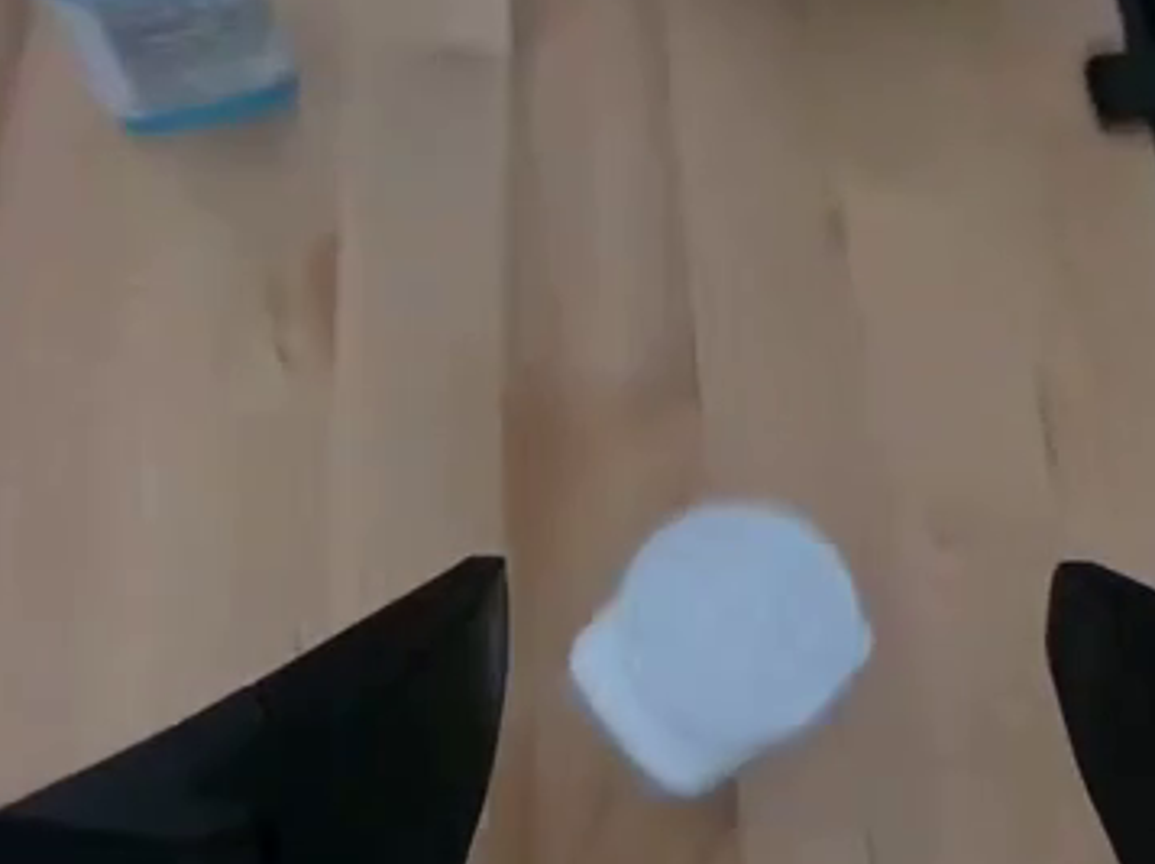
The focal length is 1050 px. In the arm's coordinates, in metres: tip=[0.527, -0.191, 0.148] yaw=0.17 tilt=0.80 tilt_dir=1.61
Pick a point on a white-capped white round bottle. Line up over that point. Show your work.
White-capped white round bottle: at (723, 642)
Where the gripper would land: (719, 722)
Offset right in the picture ≈ 0.001 m
Offset up in the picture ≈ 0.012 m
Picture right, in the arm's axes = (cos(yaw), sin(yaw)) = (cos(0.17), sin(0.17)) = (0.986, 0.169)
Picture up, in the arm's axes = (-sin(yaw), cos(yaw)) = (-0.169, 0.986)
Move = offset right × picture right + offset up × picture up = 0.001 × (0.986, 0.169) + 0.012 × (-0.169, 0.986) = (-0.001, 0.012) m
Goal = tip + move = (0.527, -0.191) + (-0.001, 0.012) = (0.526, -0.179) m
Length of the move = √((-0.001)² + 0.012²) = 0.012 m
Lined up before the move (within 0.02 m)? 0.012 < 0.02, so yes
